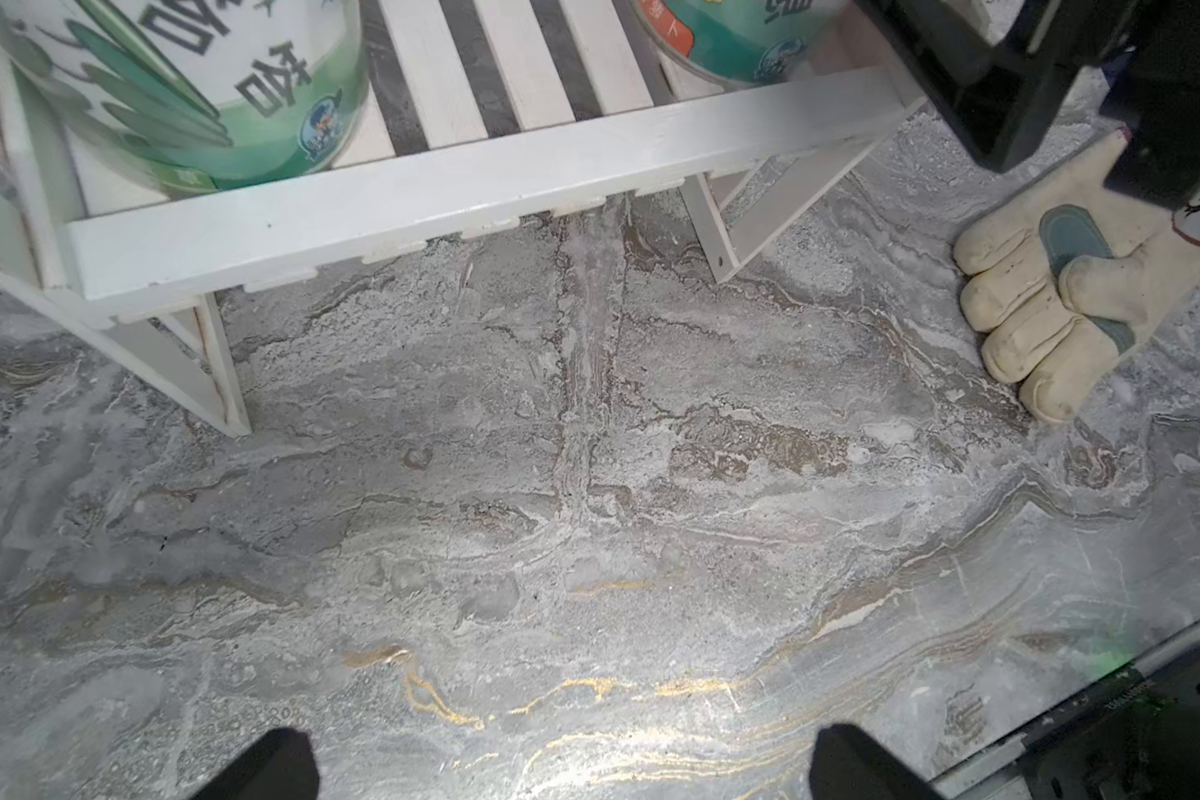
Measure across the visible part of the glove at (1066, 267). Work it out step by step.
Physical span ≈ 13.4 cm
Opposite edges: (1014, 198), (1132, 352)
Apparent span = √((1132 - 1014)² + (352 - 198)²) = 194 px
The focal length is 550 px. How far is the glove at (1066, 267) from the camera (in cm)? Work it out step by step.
Depth = focal length × physical span / apparent span = 550 × 13.4 / 194 = 38.0 cm
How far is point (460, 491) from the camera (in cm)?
28.4
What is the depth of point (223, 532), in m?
0.254
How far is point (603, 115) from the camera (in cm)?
19.2
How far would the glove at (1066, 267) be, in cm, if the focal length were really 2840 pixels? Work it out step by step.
Depth = focal length × physical span / apparent span = 2840 × 13.4 / 194 = 196.2 cm
